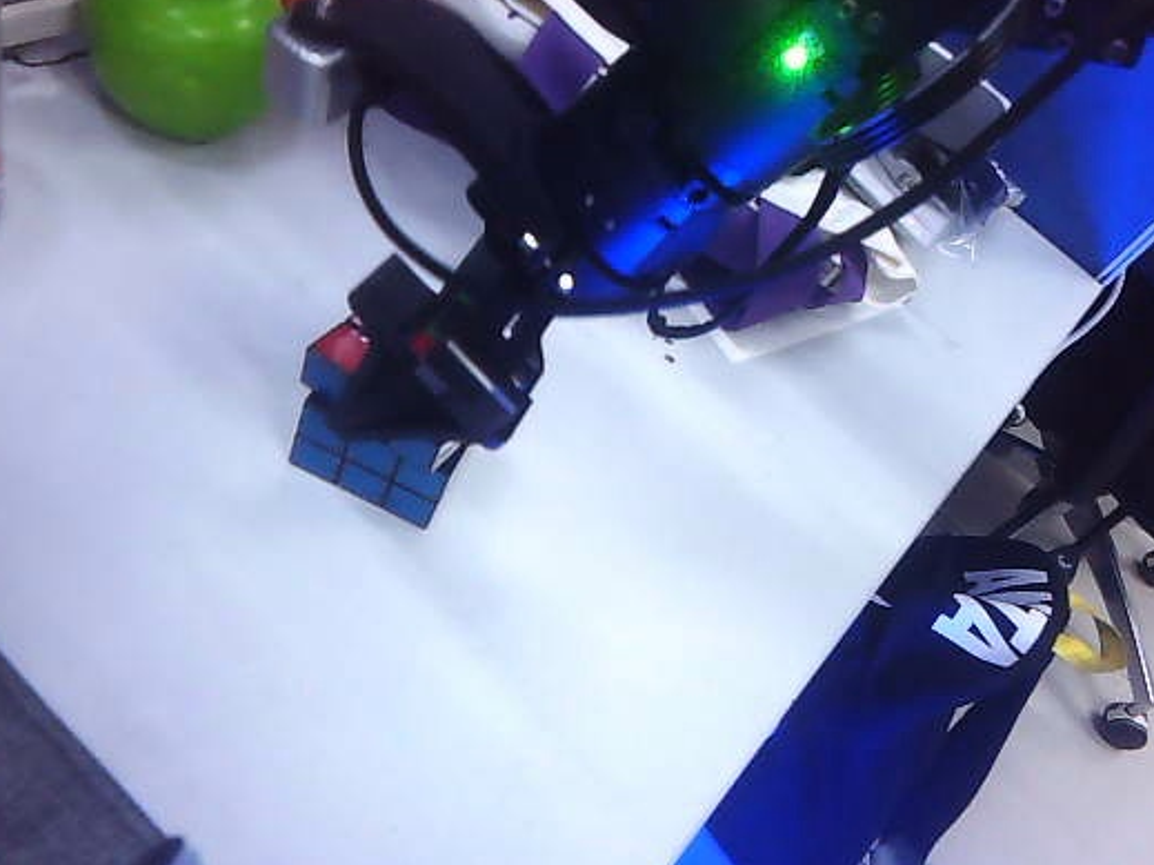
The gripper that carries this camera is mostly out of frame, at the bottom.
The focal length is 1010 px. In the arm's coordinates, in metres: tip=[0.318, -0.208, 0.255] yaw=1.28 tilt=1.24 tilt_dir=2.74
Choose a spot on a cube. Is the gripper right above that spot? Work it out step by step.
Cube: pixel (370, 448)
Where the gripper would land: below the picture
Error right in the picture ≈ -0.026 m
Error up in the picture ≈ 0.205 m
Picture right, in the arm's axes = (cos(yaw), sin(yaw)) = (cos(1.28), sin(1.28)) = (0.287, 0.958)
Picture up, in the arm's axes = (-sin(yaw), cos(yaw)) = (-0.958, 0.287)
Move = error right · picture right + error up · picture up = -0.026 · (0.287, 0.958) + 0.205 · (-0.958, 0.287) = (-0.204, 0.034) m
New position = tip + move = (0.318, -0.208) + (-0.204, 0.034) = (0.114, -0.174) m
Distance to move = √((-0.204)² + 0.034²) = 0.207 m
Lined up (within 0.02 m)? 0.207 ≥ 0.02, so no
